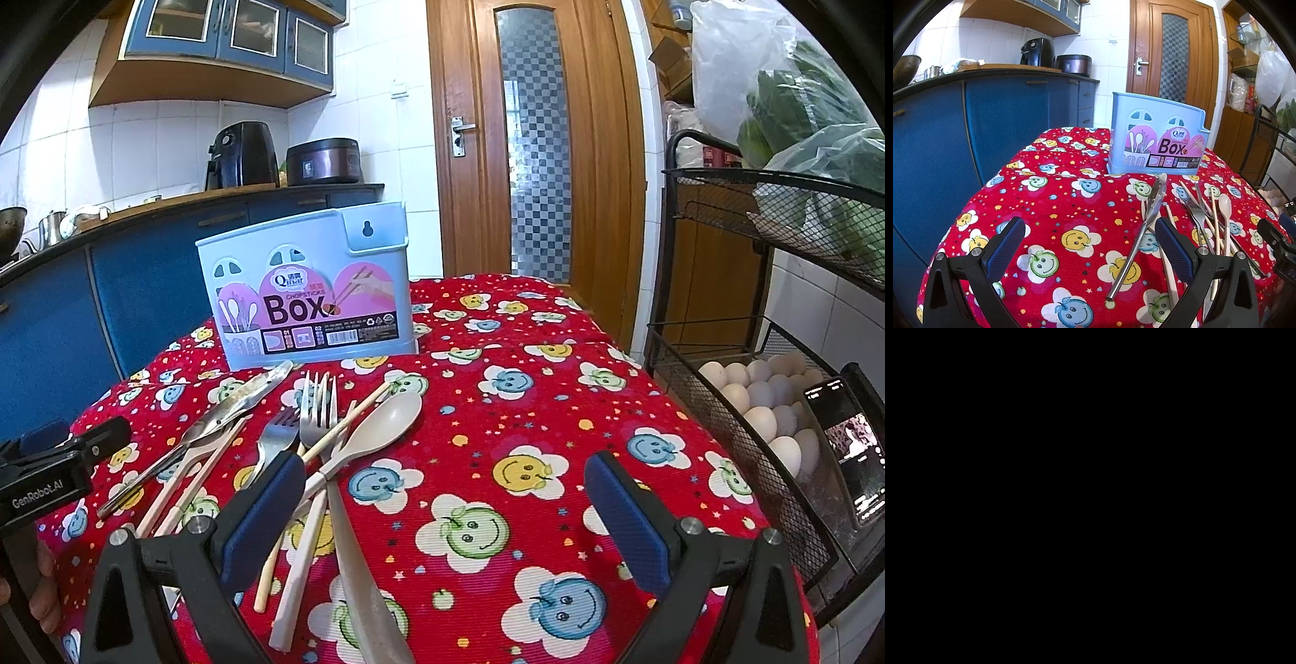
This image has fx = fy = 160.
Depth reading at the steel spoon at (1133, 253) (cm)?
12.8 cm.
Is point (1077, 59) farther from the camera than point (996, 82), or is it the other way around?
Point (1077, 59).
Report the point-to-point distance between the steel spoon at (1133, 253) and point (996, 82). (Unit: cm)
60.2 cm.
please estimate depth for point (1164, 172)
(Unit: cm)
25.5 cm.
